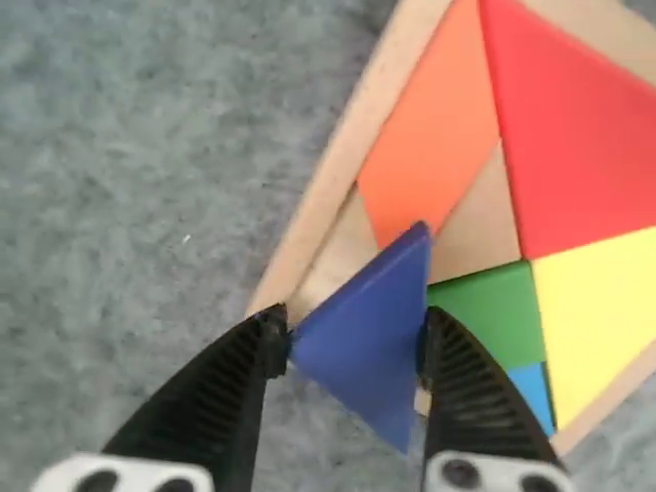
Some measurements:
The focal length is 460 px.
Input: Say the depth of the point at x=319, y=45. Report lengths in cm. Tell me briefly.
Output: The point at x=319, y=45 sits about 11.0 cm away.
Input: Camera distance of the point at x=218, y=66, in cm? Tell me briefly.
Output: The depth is 11.1 cm.
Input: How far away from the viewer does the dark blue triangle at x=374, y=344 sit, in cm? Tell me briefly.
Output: Looks like 11.9 cm.
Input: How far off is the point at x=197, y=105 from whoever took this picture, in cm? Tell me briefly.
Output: Somewhere near 11.5 cm.
